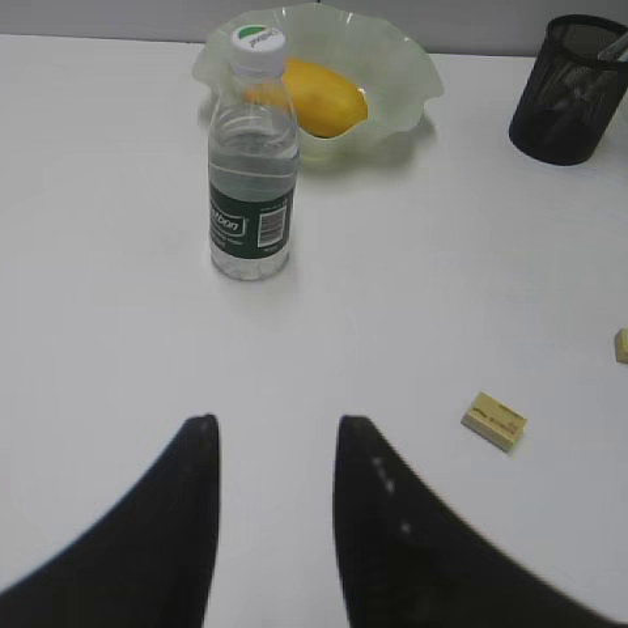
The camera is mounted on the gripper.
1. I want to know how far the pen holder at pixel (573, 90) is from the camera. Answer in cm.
Its depth is about 54.0 cm.
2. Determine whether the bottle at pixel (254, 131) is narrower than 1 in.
no
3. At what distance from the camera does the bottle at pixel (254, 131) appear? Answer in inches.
Somewhere near 15.1 in.
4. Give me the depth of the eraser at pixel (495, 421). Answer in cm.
About 39.1 cm from the camera.
